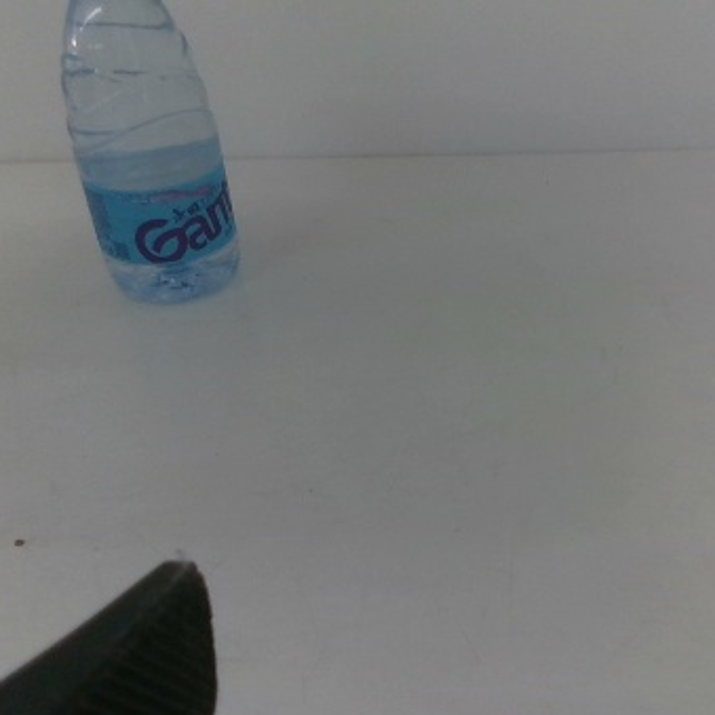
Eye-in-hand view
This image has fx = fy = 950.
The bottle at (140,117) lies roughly 36.9 cm from the fingertips.
